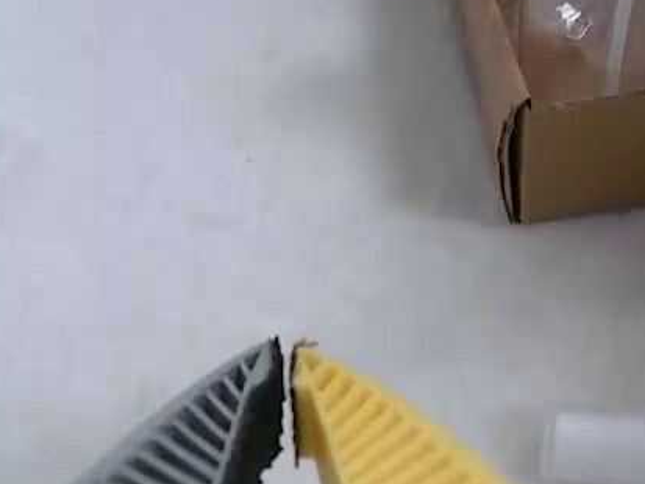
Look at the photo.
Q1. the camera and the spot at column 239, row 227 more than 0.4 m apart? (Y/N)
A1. N.

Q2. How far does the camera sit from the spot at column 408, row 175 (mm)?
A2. Depth: 276 mm.

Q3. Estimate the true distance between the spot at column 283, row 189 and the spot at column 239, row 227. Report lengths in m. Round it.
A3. About 0.02 m, straight-line.

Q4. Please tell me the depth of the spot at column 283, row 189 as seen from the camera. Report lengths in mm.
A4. It's about 286 mm away.

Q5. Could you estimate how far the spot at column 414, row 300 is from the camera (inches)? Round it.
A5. 10 in or so.

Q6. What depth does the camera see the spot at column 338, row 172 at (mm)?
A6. 284 mm.

